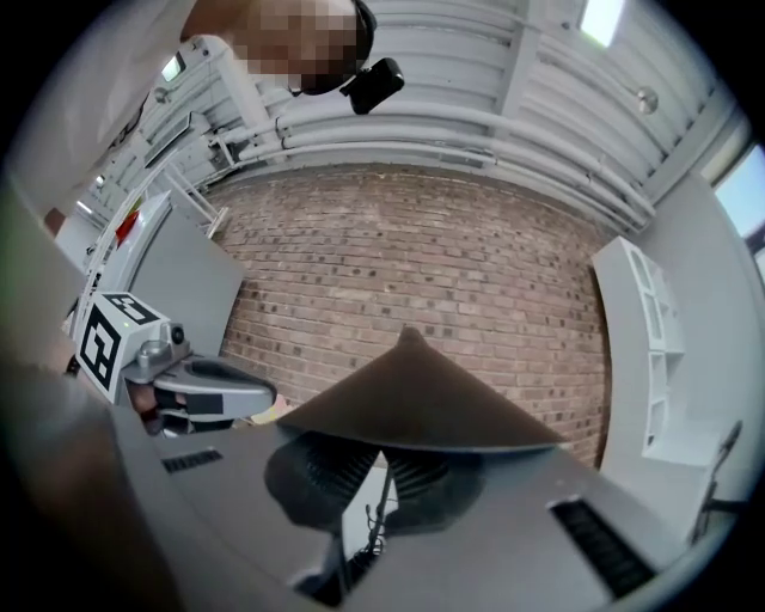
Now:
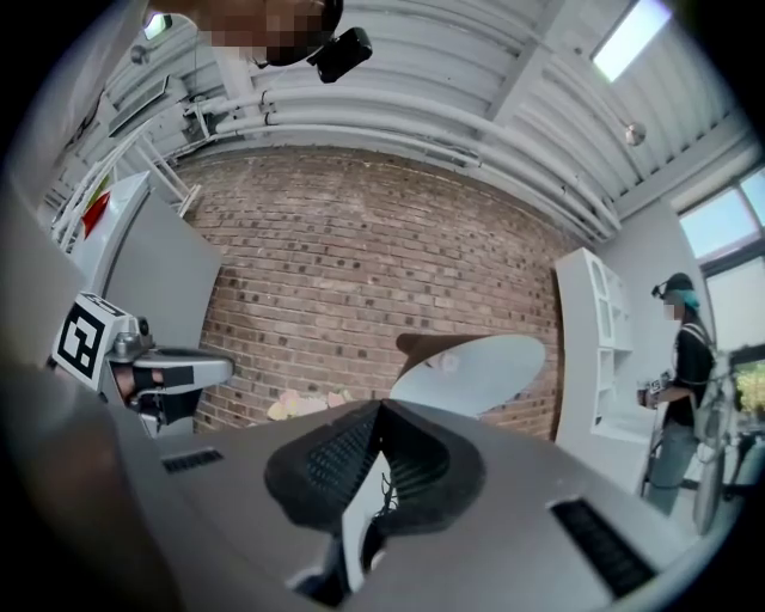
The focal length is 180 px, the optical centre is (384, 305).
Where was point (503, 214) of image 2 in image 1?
[529, 211]
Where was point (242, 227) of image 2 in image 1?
[264, 244]
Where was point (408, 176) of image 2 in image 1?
[423, 182]
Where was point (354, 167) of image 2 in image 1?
[369, 180]
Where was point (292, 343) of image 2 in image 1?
[306, 353]
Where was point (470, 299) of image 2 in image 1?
[499, 304]
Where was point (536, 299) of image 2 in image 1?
[575, 301]
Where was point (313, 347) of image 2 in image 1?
[327, 357]
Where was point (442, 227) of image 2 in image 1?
[463, 229]
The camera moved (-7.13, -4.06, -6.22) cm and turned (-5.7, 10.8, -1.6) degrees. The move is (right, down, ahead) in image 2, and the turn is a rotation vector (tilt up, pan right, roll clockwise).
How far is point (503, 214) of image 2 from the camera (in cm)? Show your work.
Same point in image 1: (529, 211)
Lens distortion: too large to triangulate
Estimated depth ≈ 116.4 cm
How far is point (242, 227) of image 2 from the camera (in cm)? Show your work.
Same point in image 1: (264, 244)
Lens distortion: too large to triangulate
Estimated depth ≈ 81.9 cm
